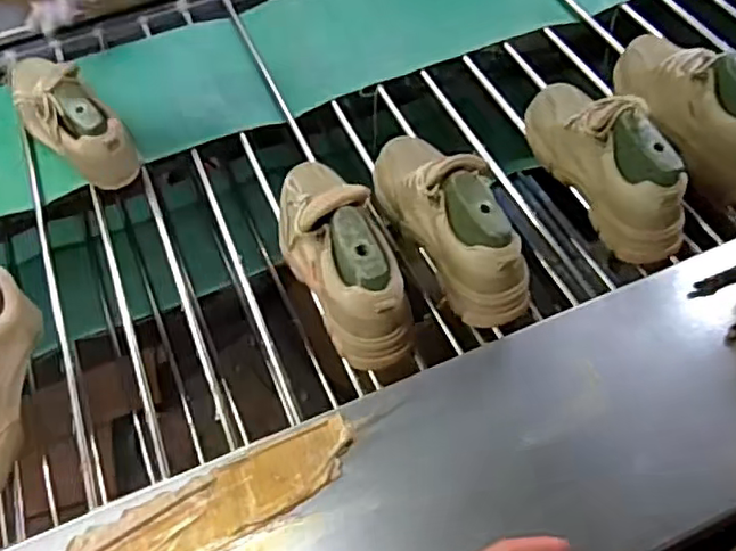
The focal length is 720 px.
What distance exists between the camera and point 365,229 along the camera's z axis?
725mm

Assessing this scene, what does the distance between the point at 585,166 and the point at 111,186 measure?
61.1 cm

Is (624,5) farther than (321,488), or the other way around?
(624,5)

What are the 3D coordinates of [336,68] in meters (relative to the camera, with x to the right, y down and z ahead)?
(-0.049, -0.323, 1.119)

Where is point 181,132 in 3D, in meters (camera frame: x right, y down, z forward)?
(-0.269, -0.206, 1.034)

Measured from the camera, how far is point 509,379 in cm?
69.2

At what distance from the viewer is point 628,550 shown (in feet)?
2.01

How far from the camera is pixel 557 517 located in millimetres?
632

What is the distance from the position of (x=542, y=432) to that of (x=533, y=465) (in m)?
0.03

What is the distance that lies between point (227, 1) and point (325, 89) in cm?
32.9

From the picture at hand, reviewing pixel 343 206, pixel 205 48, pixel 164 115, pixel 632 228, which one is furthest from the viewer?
pixel 205 48

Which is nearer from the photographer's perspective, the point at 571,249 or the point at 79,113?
the point at 79,113

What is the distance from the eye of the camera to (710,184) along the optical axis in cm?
89.9

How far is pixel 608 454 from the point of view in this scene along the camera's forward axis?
65.3cm

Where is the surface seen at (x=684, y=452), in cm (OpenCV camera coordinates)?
(28.9, 16.2, 65.4)

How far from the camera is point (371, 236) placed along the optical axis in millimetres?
729

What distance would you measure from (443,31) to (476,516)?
31.80 inches

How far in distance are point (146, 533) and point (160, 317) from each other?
0.67m

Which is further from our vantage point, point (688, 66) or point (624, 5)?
point (624, 5)

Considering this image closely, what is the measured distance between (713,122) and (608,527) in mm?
511

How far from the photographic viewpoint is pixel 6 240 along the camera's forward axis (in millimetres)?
1339

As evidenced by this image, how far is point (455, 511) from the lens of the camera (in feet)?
2.12

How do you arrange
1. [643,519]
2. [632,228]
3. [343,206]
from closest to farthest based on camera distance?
[643,519] → [343,206] → [632,228]
